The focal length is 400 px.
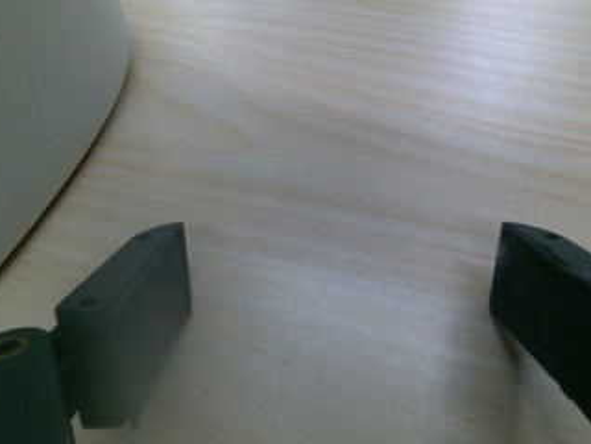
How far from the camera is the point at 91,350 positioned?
61 millimetres

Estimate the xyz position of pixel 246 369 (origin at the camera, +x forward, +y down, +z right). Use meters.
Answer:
(0.104, 0.038, -0.013)

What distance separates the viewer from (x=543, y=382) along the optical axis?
0.100 m

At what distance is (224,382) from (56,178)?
0.081m

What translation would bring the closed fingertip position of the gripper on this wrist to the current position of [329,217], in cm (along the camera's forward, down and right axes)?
(1.1, -0.8, -0.1)

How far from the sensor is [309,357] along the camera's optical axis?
0.105 metres

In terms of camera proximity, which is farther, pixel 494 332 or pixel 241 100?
pixel 241 100

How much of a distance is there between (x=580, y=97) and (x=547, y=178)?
41 millimetres

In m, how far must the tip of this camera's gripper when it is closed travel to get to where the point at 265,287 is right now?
0.023

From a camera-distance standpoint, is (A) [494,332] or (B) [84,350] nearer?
(B) [84,350]

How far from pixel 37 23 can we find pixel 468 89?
0.136m

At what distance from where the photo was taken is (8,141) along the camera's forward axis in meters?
0.105

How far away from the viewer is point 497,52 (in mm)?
153

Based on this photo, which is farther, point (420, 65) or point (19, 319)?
point (420, 65)

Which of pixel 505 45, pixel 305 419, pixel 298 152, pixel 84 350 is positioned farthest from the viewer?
pixel 505 45

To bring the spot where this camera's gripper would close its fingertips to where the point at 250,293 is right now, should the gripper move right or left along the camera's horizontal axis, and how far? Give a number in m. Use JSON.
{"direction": "left", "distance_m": 0.024}

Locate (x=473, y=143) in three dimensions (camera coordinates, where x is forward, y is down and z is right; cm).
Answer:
(13.4, -2.7, 6.0)

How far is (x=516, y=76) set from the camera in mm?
147

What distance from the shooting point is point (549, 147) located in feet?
0.435

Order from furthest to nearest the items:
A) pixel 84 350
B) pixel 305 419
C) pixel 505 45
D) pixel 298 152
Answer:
pixel 505 45
pixel 298 152
pixel 305 419
pixel 84 350

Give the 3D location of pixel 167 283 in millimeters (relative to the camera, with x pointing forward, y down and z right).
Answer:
(82, 13, -26)

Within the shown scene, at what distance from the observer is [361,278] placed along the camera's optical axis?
11.4 centimetres

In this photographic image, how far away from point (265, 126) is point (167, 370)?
8.3 centimetres

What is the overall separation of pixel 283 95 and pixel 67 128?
71 mm

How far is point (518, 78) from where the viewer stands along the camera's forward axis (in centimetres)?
14.7

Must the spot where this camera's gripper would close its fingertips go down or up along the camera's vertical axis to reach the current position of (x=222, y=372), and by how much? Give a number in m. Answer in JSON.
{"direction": "down", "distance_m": 0.032}

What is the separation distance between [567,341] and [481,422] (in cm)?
3.8
